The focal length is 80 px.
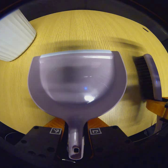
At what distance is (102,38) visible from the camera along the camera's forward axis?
0.180 m

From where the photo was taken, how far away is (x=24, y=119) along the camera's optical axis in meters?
0.148

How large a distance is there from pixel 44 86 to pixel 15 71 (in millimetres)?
149

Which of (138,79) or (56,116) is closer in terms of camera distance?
(56,116)

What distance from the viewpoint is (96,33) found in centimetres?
18.1

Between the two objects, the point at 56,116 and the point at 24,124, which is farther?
the point at 24,124

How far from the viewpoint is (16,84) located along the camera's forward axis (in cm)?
15.8

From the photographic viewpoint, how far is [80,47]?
0.572ft

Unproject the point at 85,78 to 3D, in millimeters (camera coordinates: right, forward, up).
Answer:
(3, 153, 14)

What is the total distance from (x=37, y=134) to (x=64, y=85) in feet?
0.376

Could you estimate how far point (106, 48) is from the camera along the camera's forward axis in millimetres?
177

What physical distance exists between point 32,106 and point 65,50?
0.633ft

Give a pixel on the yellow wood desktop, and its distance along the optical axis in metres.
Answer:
(15, 97), 0.154 metres

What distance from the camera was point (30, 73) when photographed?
123 mm

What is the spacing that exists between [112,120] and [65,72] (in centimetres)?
17.2

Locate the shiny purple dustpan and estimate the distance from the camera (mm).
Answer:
(76, 81), 151 mm

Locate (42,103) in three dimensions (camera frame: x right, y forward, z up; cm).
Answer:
(-7.4, 11.4, -4.1)

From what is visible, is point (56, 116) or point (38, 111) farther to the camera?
point (38, 111)

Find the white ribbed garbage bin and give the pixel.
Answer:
(5, 38)

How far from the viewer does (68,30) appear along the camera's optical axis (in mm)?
179
